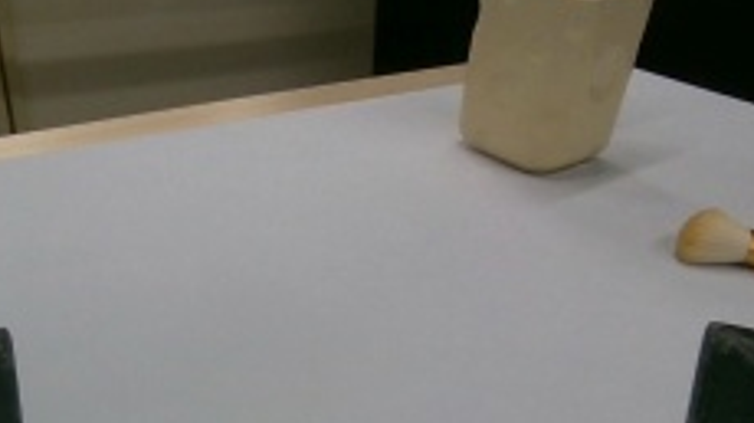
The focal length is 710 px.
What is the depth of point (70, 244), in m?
0.356
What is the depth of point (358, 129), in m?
0.508
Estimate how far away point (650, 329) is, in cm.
31.5
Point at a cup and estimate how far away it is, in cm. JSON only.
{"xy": [555, 44], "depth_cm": 40.7}
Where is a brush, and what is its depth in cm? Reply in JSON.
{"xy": [719, 241], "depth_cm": 35.8}
